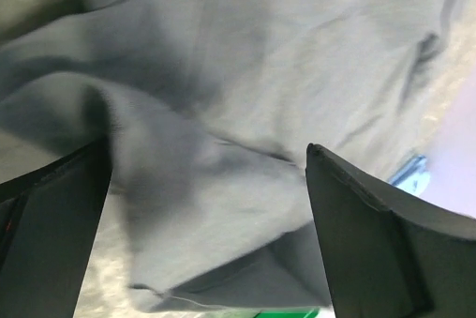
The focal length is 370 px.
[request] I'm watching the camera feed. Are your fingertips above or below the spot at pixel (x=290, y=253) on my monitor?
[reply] above
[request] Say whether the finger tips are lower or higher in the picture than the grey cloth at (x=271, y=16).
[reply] lower
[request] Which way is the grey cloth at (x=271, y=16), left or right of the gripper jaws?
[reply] right
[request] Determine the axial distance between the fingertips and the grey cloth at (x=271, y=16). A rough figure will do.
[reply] around 6 cm
